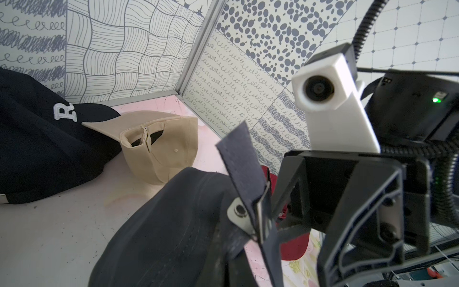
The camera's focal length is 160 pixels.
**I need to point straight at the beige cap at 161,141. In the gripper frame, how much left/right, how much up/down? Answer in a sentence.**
Aligning the claw with the beige cap at 161,141 in the tool frame takes 154 mm to the left and 89 mm down.

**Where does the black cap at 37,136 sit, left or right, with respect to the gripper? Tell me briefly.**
Left, I think.

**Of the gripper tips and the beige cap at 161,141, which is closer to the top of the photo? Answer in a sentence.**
The beige cap at 161,141 is nearer the top of the photo than the gripper tips.

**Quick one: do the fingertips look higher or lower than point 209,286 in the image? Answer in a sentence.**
In the image, the fingertips appear higher than point 209,286.

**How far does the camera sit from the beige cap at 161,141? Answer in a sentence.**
It's 383 mm away.

